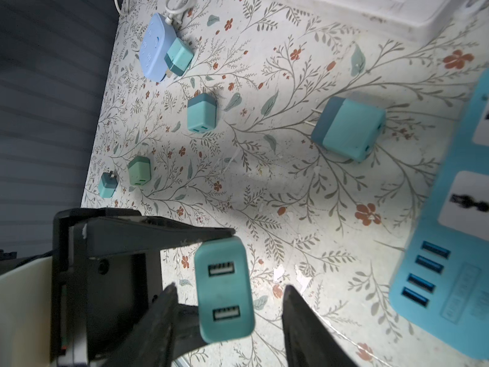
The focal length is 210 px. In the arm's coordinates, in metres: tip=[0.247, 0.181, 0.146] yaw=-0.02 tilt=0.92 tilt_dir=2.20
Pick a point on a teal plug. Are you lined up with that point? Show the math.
Teal plug: pixel (223, 284)
Going straight down, the gripper lands at: (227, 296)
Gap right in the picture ≈ -0.001 m
Gap up in the picture ≈ 0.005 m
Picture right, in the arm's axes = (cos(yaw), sin(yaw)) = (cos(-0.02), sin(-0.02)) = (1.000, -0.020)
Picture up, in the arm's axes = (-sin(yaw), cos(yaw)) = (0.020, 1.000)
Move = gap right · picture right + gap up · picture up = -0.001 · (1.000, -0.020) + 0.005 · (0.020, 1.000) = (-0.001, 0.005) m
Target = tip + move = (0.247, 0.181) + (-0.001, 0.005) = (0.246, 0.186) m
Length of the move = √((-0.001)² + 0.005²) = 0.005 m
Lined up (within 0.02 m)? 0.005 < 0.02, so yes
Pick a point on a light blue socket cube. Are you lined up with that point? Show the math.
Light blue socket cube: pixel (203, 103)
Going straight down, the gripper lands at: (227, 296)
Gap right in the picture ≈ -0.130 m
Gap up in the picture ≈ 0.191 m
Picture right, in the arm's axes = (cos(yaw), sin(yaw)) = (cos(-0.02), sin(-0.02)) = (1.000, -0.020)
Picture up, in the arm's axes = (-sin(yaw), cos(yaw)) = (0.020, 1.000)
Move = gap right · picture right + gap up · picture up = -0.130 · (1.000, -0.020) + 0.191 · (0.020, 1.000) = (-0.126, 0.194) m
Target = tip + move = (0.247, 0.181) + (-0.126, 0.194) = (0.121, 0.375) m
Length of the move = √((-0.126)² + 0.194²) = 0.231 m
Lined up (within 0.02 m)? 0.231 ≥ 0.02, so no
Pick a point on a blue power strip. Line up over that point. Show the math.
Blue power strip: pixel (461, 282)
Going straight down, the gripper lands at: (227, 296)
Gap right in the picture ≈ 0.091 m
Gap up in the picture ≈ -0.001 m
Picture right, in the arm's axes = (cos(yaw), sin(yaw)) = (cos(-0.02), sin(-0.02)) = (1.000, -0.020)
Picture up, in the arm's axes = (-sin(yaw), cos(yaw)) = (0.020, 1.000)
Move = gap right · picture right + gap up · picture up = 0.091 · (1.000, -0.020) + (-0.001) · (0.020, 1.000) = (0.091, -0.003) m
Target = tip + move = (0.247, 0.181) + (0.091, -0.003) = (0.338, 0.178) m
Length of the move = √(0.091² + (-0.003)²) = 0.091 m
Lined up already (within 0.02 m)? 0.091 ≥ 0.02, so no
